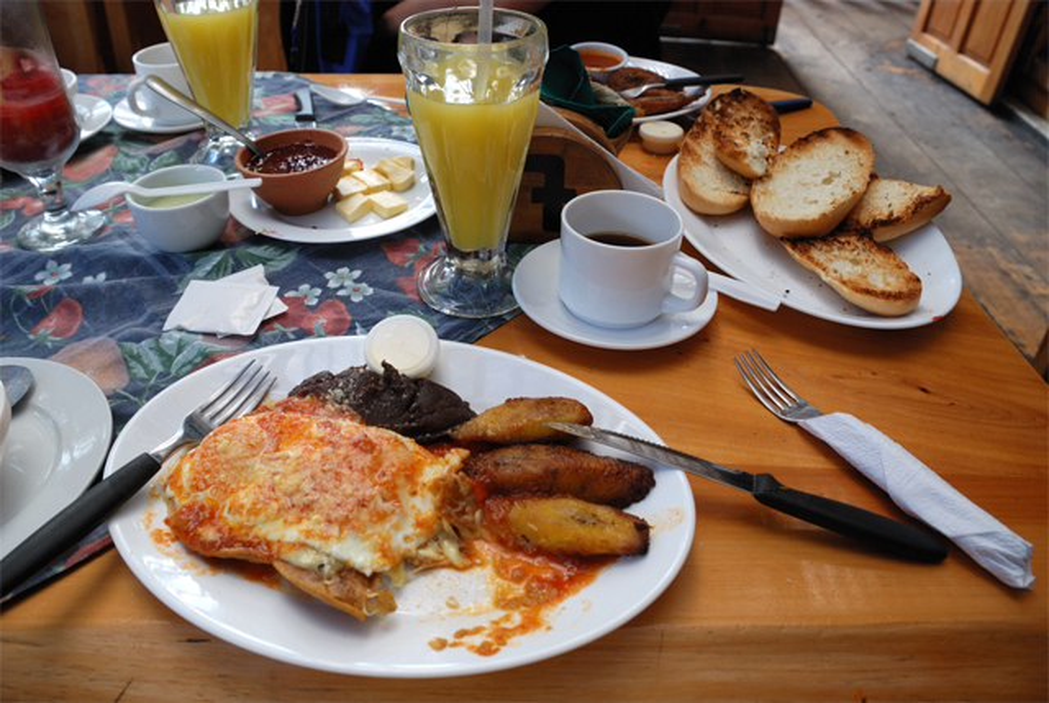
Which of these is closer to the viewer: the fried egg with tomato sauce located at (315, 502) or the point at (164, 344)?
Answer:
The fried egg with tomato sauce located at (315, 502)
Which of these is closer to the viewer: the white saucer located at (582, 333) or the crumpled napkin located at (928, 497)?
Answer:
The crumpled napkin
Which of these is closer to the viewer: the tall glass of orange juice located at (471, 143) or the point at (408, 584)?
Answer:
The point at (408, 584)
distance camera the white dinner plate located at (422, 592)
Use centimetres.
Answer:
About 40.7cm
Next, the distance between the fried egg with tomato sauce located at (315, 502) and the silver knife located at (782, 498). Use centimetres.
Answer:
About 22.7cm
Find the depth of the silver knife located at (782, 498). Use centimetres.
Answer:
About 43.3cm
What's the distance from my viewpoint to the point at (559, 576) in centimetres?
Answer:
About 41.7cm
